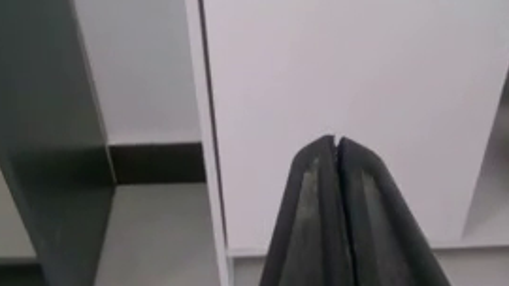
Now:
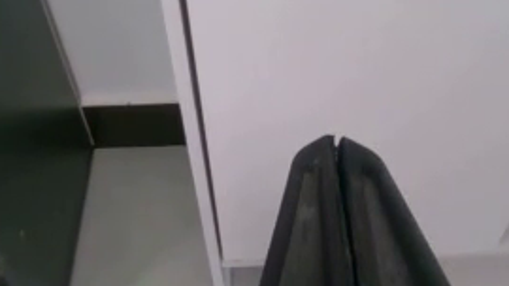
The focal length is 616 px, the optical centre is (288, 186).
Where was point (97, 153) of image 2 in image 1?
[118, 189]
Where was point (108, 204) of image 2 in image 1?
[127, 230]
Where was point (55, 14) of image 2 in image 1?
[92, 64]
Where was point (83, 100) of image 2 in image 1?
[110, 139]
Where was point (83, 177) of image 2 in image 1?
[106, 211]
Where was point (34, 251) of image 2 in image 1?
[66, 252]
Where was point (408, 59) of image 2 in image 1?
[365, 57]
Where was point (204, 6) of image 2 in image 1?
[213, 13]
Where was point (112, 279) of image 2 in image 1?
out of view
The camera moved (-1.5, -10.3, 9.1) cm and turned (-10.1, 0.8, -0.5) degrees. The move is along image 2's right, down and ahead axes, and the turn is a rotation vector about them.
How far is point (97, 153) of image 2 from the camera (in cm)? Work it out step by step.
In image 1: (118, 189)
Lens distortion: small
With the camera's turn undone = (118, 189) rotated by (10.1, -0.8, 0.5) degrees = (107, 78)
Parallax in y = 78 - 153 = -75 px
Pixels from centre = 78 - 186 = -108 px
Depth = (focal length * move down - pixels from centre * move ahead) / parallax = (616 * (-10.3) - (-108) * 9.1) / (-75) = (-6344.8 - (-982.8)) / (-75) = -5362 / (-75) = 71.5 cm
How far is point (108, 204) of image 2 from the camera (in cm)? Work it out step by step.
In image 1: (127, 230)
Lens distortion: small
With the camera's turn undone = (127, 230) rotated by (10.1, -0.8, 0.5) degrees = (117, 120)
Parallax in y = 120 - 204 = -84 px
Pixels from centre = 120 - 186 = -66 px
Depth = (focal length * move down - pixels from centre * move ahead) / parallax = (616 * (-10.3) - (-66) * 9.1) / (-84) = (-6344.8 - (-600.6)) / (-84) = -5744.2 / (-84) = 68.4 cm
